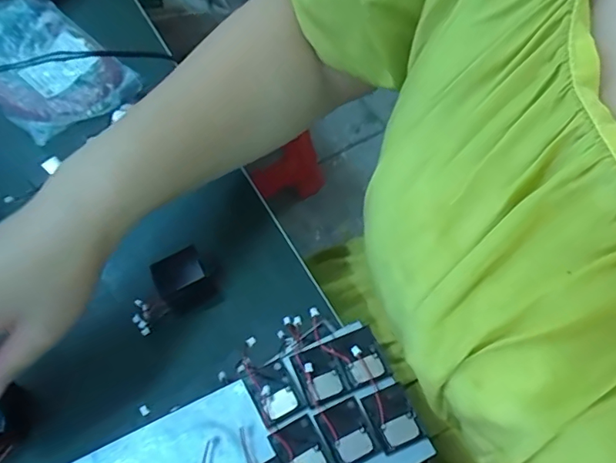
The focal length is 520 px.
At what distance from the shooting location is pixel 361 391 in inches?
10.90

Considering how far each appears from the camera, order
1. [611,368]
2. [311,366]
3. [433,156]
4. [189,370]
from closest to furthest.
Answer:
[611,368], [433,156], [311,366], [189,370]

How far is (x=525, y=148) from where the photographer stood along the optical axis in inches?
7.31

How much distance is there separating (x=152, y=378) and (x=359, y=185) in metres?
0.98

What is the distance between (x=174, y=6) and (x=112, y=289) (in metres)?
0.59

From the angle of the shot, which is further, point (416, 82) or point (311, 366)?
point (311, 366)

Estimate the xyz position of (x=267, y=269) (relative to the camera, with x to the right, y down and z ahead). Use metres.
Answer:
(-0.028, 0.026, 0.353)

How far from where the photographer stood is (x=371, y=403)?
0.28m

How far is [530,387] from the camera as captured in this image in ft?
0.61

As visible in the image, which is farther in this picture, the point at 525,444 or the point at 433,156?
the point at 433,156

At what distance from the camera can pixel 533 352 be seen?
188 millimetres

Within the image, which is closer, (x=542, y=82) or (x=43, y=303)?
(x=542, y=82)

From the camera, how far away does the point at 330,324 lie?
30.9 centimetres

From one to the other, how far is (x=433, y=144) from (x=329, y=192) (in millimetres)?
1036

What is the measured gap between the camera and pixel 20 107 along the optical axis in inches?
17.86

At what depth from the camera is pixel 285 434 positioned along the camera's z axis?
0.876 ft

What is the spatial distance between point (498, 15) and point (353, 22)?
4.31 inches

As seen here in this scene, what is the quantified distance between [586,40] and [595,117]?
26 millimetres

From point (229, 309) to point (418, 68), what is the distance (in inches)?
7.40

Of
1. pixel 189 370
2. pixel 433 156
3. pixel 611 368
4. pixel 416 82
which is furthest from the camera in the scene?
pixel 189 370

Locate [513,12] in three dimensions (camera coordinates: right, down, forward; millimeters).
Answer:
(74, -78, 193)

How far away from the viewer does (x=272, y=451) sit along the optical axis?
0.26m

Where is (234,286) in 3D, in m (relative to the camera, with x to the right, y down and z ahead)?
(-0.050, 0.038, 0.349)
